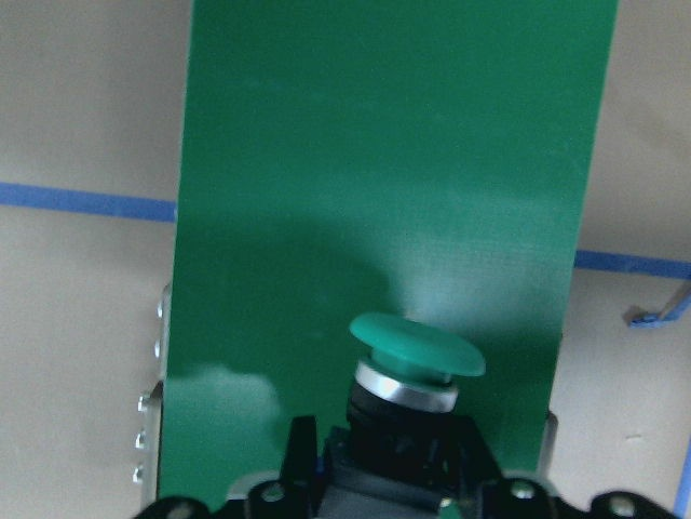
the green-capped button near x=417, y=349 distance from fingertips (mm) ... 34
